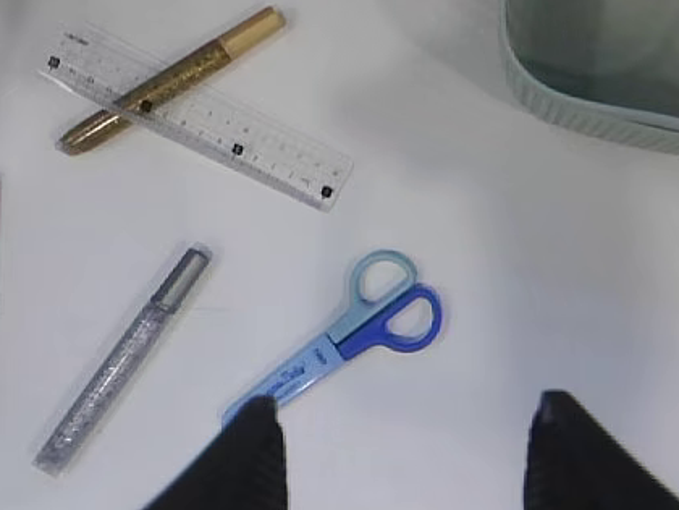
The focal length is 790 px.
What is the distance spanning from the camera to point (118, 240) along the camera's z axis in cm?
42.2

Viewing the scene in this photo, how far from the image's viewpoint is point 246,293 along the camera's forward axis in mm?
411

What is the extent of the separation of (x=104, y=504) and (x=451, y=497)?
17.3cm

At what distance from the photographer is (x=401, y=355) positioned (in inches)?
15.64

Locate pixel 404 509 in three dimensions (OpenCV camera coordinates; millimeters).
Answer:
(32, 125, 391)

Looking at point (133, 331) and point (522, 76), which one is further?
point (133, 331)

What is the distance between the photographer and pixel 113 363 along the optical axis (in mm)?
406

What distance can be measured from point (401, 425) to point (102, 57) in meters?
0.24

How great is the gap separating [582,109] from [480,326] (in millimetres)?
125

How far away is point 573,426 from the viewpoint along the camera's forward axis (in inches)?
4.08

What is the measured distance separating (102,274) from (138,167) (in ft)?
0.19

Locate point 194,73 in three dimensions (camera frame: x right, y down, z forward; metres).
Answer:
(-0.073, -0.093, 0.414)

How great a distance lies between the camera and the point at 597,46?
39.4 cm

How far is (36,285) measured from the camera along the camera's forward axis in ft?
1.40

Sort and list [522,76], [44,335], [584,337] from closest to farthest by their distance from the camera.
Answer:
[522,76] → [584,337] → [44,335]

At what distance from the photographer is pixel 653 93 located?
38.7 cm

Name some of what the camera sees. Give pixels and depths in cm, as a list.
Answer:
- blue scissors (340, 340): 39.5 cm

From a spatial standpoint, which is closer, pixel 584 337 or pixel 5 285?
pixel 584 337
